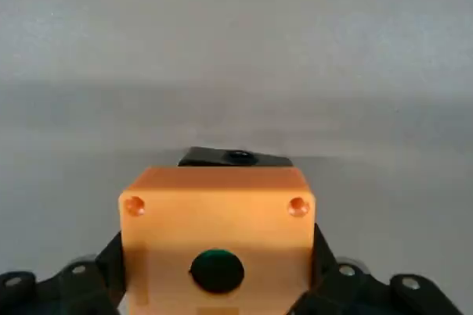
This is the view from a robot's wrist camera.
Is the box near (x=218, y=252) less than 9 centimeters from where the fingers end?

yes

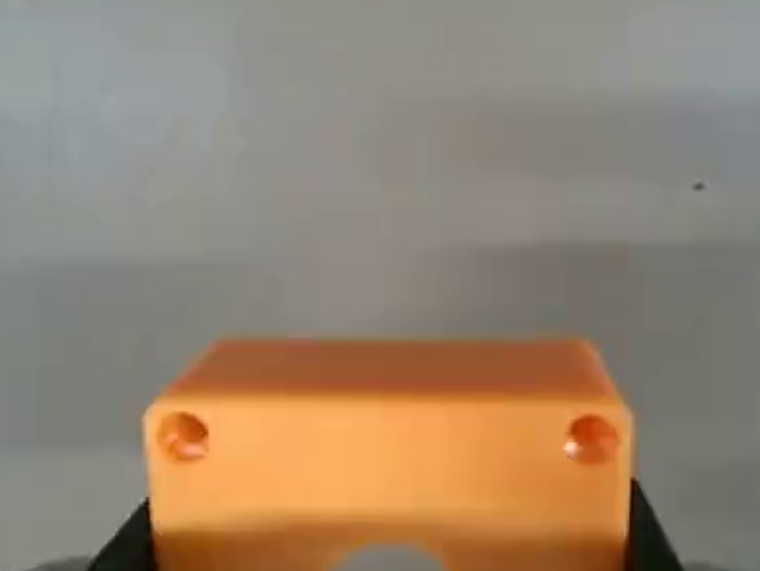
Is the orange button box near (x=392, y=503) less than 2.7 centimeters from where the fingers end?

no

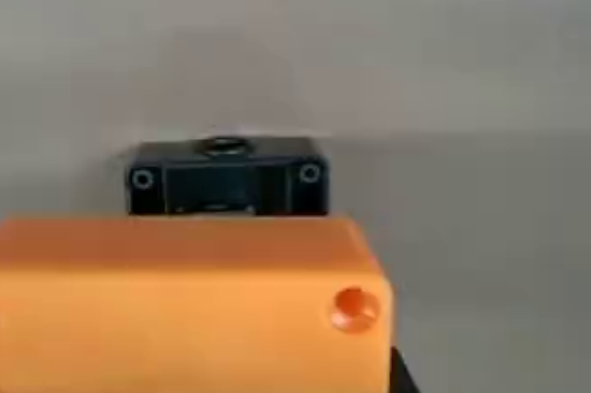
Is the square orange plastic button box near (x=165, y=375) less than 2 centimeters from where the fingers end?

no

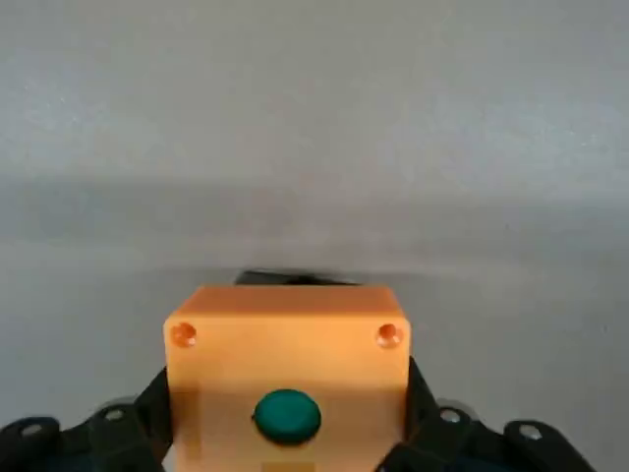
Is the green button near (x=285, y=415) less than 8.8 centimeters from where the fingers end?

yes

